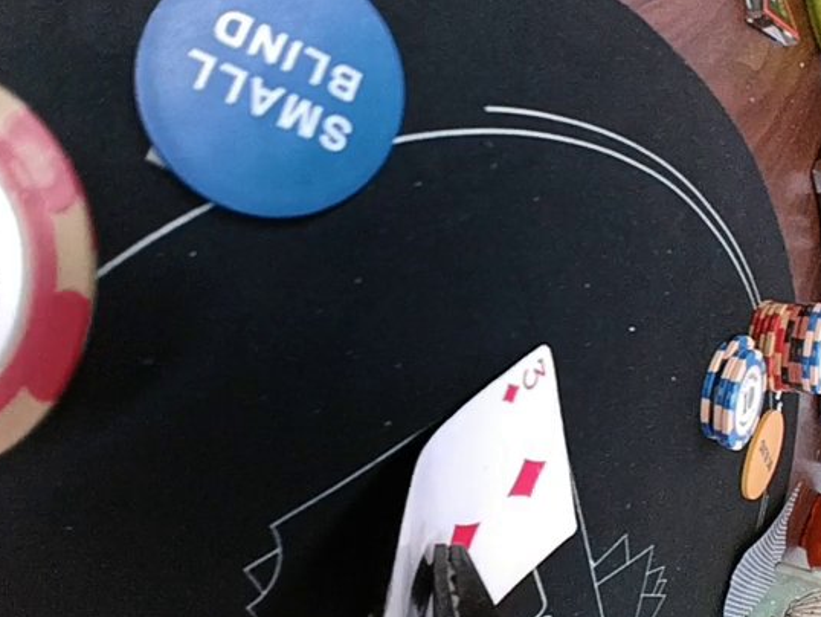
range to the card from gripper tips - 28 mm
